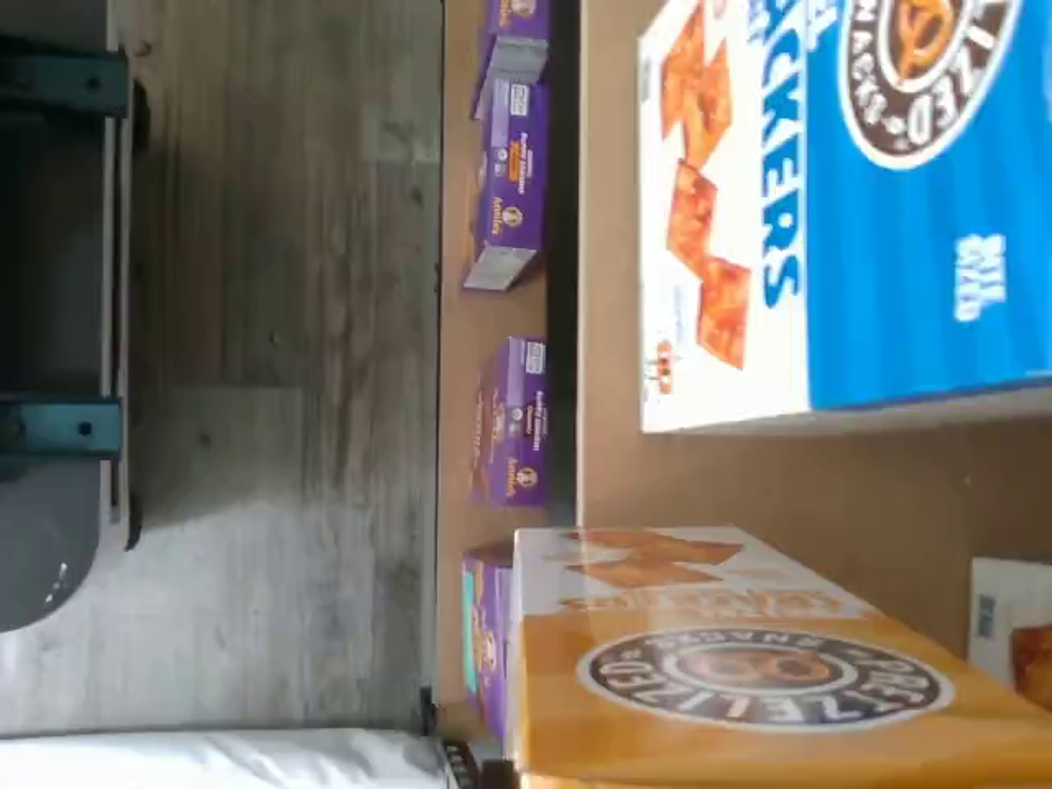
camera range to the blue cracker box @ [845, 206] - 0.202 meters
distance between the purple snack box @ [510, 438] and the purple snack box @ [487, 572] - 0.118 meters
